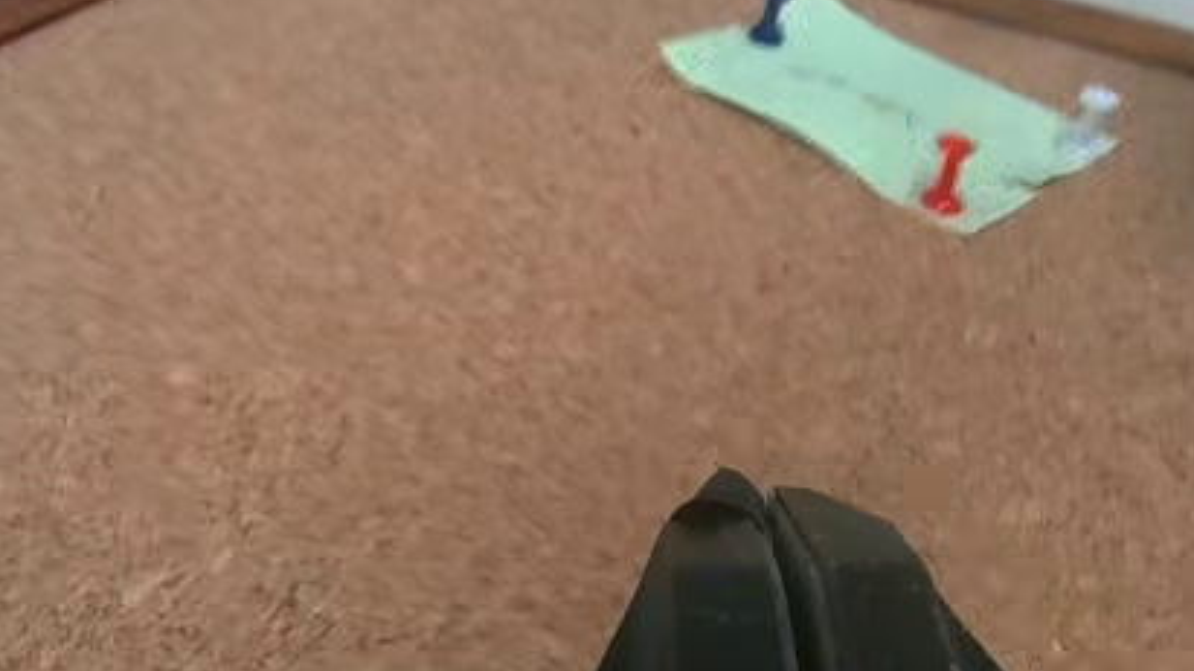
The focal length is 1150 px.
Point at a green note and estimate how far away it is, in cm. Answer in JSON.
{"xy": [849, 85], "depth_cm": 22.4}
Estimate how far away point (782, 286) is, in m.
0.176
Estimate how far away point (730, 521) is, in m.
0.086
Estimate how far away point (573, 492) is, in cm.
14.2
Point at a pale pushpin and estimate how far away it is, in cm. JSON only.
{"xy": [765, 33], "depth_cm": 23.3}
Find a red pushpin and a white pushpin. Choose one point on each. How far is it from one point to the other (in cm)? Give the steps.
Red pushpin: at (945, 201), depth ≈ 19.5 cm
White pushpin: at (1087, 135), depth ≈ 21.1 cm
Difference across the image ≈ 3.4 cm
Depth difference = 21.1 - 19.5 = 1.6 cm
Total distance = √(difference across the image² + depth difference²) = √(3.4² + 1.6²) = 3.8 cm
